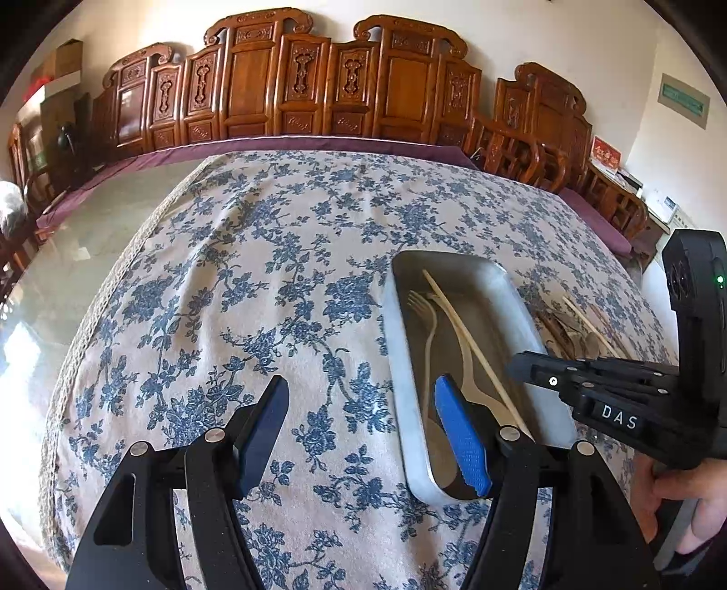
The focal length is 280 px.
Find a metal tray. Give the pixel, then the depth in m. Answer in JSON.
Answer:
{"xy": [514, 295], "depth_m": 0.238}

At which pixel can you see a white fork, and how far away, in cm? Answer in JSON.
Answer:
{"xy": [431, 324], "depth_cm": 26.5}

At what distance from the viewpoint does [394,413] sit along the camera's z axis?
0.204 meters

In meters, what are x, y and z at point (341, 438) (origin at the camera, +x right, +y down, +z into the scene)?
(-0.015, 0.095, 0.188)

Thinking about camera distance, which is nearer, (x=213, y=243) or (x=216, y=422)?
(x=216, y=422)

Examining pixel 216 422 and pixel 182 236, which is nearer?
pixel 216 422

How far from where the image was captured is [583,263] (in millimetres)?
413

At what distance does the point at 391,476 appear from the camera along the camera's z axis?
17.0 cm

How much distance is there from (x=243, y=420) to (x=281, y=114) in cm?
131.2

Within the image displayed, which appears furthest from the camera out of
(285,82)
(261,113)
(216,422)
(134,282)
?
(261,113)

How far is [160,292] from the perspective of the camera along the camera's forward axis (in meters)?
0.253

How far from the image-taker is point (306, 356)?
0.229 meters

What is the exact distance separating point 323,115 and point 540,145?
888mm

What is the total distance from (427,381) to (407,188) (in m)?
0.375

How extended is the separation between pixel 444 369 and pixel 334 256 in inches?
6.96

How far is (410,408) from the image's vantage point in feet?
0.535

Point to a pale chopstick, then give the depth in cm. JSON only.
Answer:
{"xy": [473, 345], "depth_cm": 24.2}

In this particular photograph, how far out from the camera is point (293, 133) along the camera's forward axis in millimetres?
1054

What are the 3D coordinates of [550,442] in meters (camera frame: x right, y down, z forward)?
(0.152, 0.109, 0.170)

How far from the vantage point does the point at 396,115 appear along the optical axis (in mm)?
1029
